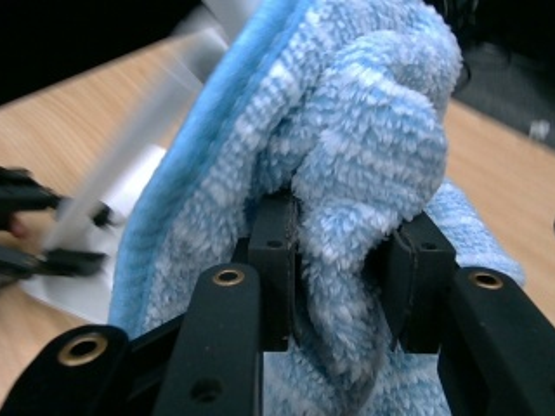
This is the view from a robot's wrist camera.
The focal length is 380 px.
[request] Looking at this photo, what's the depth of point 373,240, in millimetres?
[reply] 86 mm
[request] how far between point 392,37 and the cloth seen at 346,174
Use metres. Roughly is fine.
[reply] 0.04 m
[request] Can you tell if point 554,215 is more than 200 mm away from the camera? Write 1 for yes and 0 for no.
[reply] 1
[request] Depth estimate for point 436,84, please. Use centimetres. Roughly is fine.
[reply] 9 cm
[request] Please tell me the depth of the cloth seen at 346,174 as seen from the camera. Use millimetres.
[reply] 87 mm
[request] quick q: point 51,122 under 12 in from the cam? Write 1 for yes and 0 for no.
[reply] 0
